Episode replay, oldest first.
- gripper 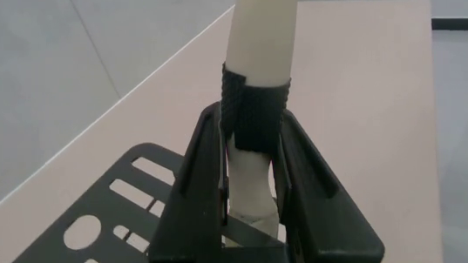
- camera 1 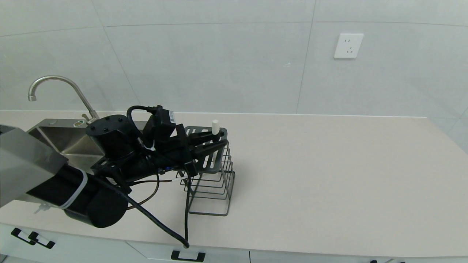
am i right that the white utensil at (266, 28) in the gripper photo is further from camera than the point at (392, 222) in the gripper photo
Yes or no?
no
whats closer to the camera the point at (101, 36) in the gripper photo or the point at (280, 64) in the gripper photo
point at (280, 64) in the gripper photo
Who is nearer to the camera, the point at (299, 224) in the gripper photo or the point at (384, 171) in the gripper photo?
point at (299, 224) in the gripper photo
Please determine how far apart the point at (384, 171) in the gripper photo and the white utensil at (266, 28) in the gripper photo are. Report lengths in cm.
40.4
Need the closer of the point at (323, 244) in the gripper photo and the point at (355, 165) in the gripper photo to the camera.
point at (323, 244) in the gripper photo
